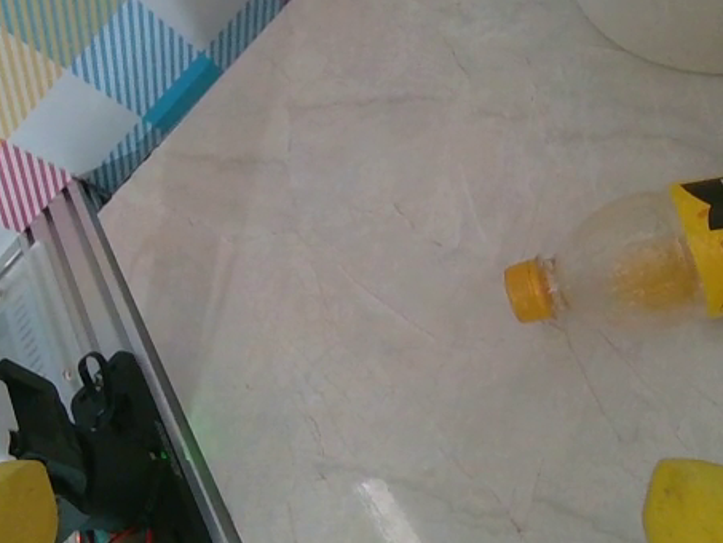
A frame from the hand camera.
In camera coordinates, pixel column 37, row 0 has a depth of 48.0 centimetres.
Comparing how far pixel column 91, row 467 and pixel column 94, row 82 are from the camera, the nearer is pixel column 91, row 467.
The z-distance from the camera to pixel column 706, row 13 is 29.3 centimetres.
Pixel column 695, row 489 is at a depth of 8.3 centimetres.
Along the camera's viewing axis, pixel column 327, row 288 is 41.7 centimetres out.
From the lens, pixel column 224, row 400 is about 43.3 centimetres away.
